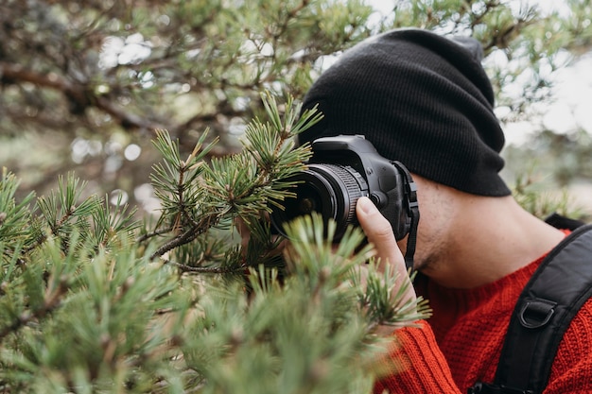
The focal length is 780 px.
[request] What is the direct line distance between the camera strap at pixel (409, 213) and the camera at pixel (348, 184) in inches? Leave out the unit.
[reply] 5.3
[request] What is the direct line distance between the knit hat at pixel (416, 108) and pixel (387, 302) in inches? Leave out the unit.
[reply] 19.0
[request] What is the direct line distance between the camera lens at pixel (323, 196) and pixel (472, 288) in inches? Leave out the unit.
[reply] 17.6
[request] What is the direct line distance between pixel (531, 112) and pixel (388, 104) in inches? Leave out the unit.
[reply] 13.1
